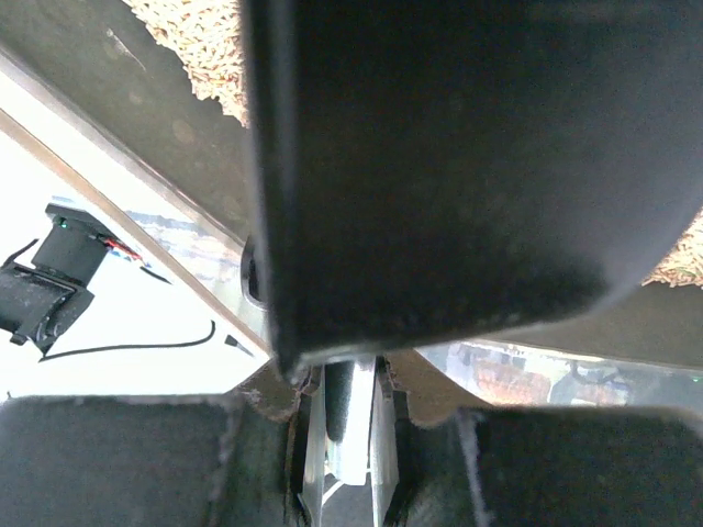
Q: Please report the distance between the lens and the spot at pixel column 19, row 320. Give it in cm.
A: 42.4 cm
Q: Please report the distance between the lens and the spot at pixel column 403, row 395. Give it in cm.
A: 7.5 cm
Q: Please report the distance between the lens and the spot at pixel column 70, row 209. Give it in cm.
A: 48.8 cm
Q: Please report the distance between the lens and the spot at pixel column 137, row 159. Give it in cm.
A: 17.5 cm
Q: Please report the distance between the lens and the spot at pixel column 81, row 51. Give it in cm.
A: 15.5 cm
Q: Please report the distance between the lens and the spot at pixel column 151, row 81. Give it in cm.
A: 17.4 cm
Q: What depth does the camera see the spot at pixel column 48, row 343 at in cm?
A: 45.4 cm
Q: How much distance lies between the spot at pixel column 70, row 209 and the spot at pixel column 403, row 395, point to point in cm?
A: 53.9 cm
